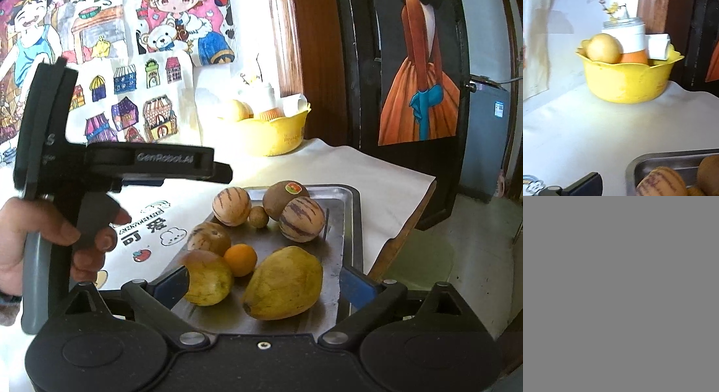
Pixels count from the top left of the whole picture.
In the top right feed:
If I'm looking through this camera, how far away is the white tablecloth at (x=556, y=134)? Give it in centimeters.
35.6 cm
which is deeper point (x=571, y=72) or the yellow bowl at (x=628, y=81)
point (x=571, y=72)
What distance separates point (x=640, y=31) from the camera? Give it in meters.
0.408 m
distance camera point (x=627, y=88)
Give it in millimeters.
404 mm
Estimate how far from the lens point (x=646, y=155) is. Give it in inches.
11.7 in
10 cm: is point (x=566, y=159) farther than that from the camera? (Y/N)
Y
